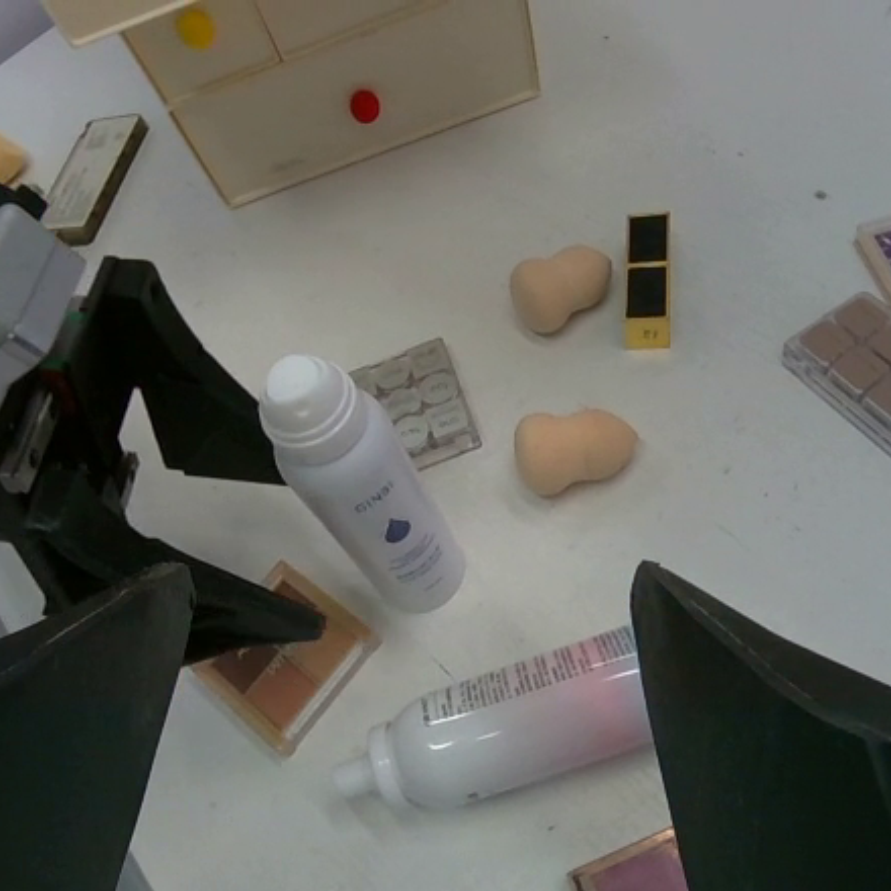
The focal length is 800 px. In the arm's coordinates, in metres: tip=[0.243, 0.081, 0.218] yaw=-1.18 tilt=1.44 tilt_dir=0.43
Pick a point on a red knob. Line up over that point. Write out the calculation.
Red knob: pixel (365, 106)
Going straight down, the gripper lands at: (531, 781)
Error right in the image ≈ -0.083 m
Error up in the image ≈ 0.407 m
Image right, in the arm's axes = (cos(yaw), sin(yaw)) = (cos(-1.18), sin(-1.18)) = (0.381, -0.925)
Image up, in the arm's axes = (-sin(yaw), cos(yaw)) = (0.925, 0.381)
Move = error right × image right + error up × image up = -0.083 × (0.381, -0.925) + 0.407 × (0.925, 0.381) = (0.345, 0.232) m
New position = tip + move = (0.243, 0.081) + (0.345, 0.232) = (0.588, 0.313) m
Distance to move = √(0.345² + 0.232²) = 0.416 m
Lined up already (within 0.02 m)? 0.416 ≥ 0.02, so no
